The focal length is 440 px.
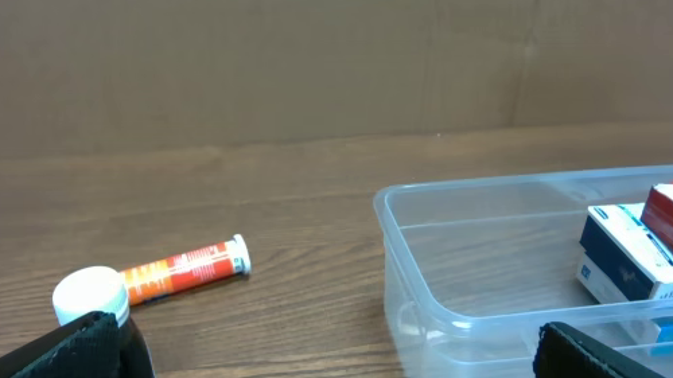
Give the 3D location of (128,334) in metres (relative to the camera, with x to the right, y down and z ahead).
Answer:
(-0.098, 0.069, 0.204)

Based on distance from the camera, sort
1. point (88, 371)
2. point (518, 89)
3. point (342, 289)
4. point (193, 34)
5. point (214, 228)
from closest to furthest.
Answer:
point (88, 371)
point (342, 289)
point (214, 228)
point (193, 34)
point (518, 89)

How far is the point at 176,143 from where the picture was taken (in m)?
0.595

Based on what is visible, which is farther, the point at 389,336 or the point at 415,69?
the point at 415,69

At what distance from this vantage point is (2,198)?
482 mm

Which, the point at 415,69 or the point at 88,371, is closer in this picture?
the point at 88,371

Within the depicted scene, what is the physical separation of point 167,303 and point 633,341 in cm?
30.8

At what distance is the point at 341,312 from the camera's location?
336mm

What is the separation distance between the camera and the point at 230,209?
1.523ft

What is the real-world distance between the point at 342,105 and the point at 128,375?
465 mm

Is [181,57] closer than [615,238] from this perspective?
No

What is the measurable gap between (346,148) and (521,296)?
31.6 cm

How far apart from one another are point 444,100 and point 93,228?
18.71 inches

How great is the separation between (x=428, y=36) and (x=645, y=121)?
1.293 feet

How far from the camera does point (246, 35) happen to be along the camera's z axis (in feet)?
1.776

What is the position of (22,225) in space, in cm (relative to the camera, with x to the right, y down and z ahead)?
(-32.2, 3.7, 43.7)

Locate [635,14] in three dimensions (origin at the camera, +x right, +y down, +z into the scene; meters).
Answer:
(0.419, -0.245, 0.612)

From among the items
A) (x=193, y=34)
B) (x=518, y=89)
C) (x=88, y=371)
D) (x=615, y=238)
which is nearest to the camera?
(x=88, y=371)

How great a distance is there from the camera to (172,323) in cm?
32.3

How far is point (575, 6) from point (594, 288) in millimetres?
431

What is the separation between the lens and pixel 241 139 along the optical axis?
0.607 metres

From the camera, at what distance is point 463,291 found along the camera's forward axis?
35.6 cm

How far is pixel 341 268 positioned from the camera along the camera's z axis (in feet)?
1.249
